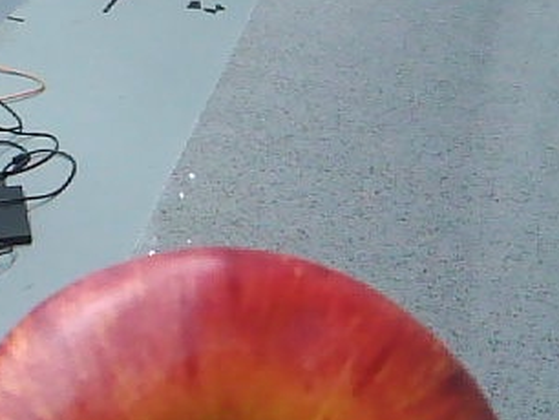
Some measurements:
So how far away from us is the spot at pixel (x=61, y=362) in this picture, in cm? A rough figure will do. Around 9 cm.
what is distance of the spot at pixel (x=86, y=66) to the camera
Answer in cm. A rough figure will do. Around 276 cm.
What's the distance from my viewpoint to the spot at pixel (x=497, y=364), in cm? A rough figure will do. Around 68 cm.
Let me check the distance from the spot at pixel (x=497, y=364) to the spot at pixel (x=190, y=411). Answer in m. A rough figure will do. Around 0.62 m.
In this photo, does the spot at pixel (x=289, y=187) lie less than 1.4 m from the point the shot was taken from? Yes.
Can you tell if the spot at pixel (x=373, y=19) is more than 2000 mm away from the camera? No.
